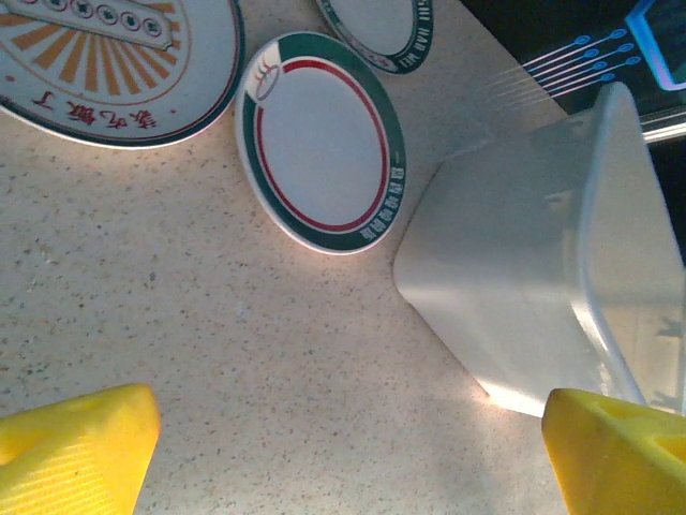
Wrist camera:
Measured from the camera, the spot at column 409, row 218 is 0.430 m away.
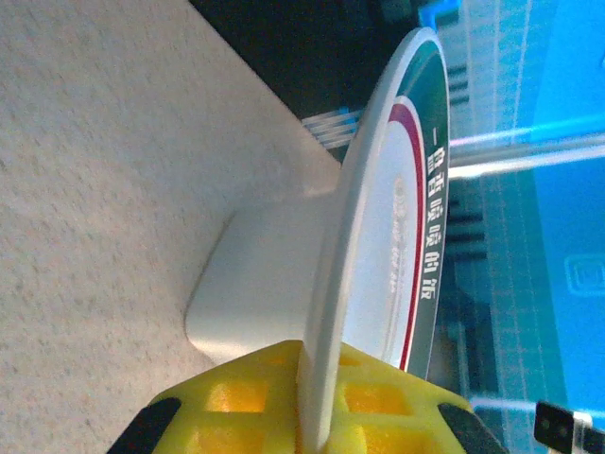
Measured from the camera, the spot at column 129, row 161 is 0.338 m away.
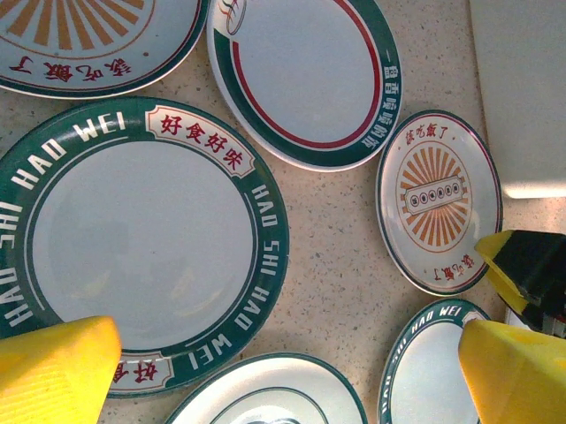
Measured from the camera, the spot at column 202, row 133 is 0.231 m away.
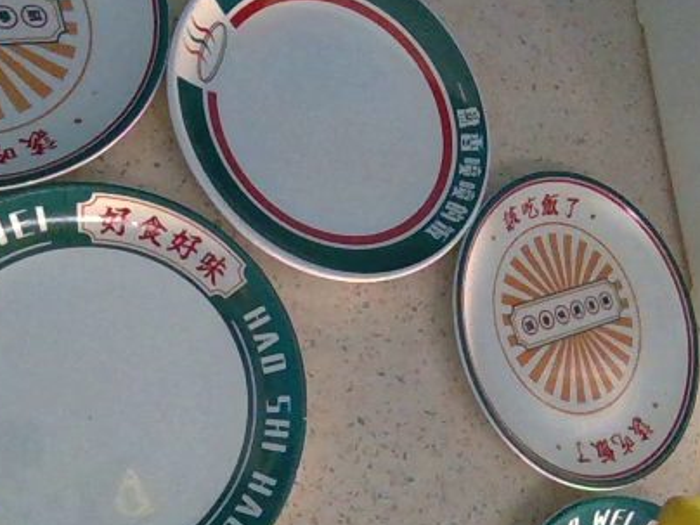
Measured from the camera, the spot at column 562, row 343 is 0.397 m away.
